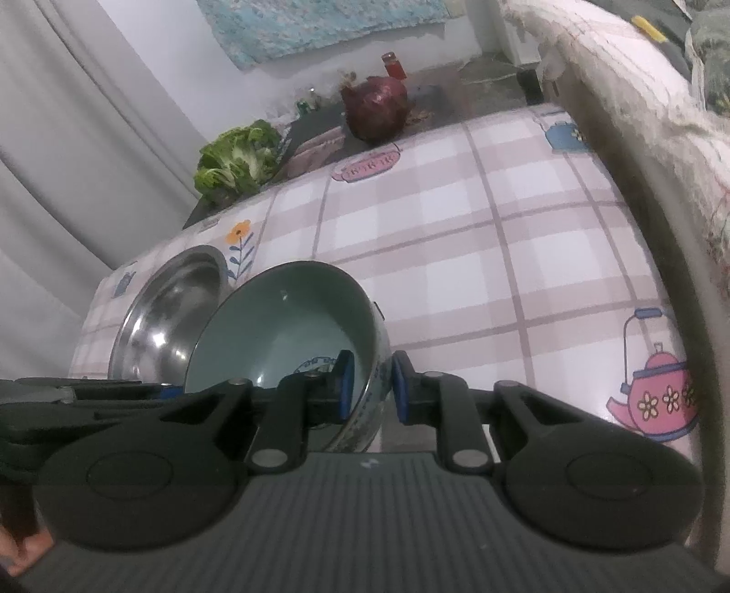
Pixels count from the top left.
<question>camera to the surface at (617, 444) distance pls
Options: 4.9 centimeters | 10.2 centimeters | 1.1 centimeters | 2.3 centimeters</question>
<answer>4.9 centimeters</answer>
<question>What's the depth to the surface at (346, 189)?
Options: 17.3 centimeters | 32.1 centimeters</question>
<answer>32.1 centimeters</answer>
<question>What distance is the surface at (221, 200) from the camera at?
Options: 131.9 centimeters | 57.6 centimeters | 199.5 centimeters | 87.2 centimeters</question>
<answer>57.6 centimeters</answer>
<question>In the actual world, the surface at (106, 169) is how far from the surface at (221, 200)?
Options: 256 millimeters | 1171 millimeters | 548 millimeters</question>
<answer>1171 millimeters</answer>
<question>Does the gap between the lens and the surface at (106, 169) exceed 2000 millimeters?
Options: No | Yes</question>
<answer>No</answer>
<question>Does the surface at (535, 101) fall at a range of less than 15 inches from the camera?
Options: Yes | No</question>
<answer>No</answer>
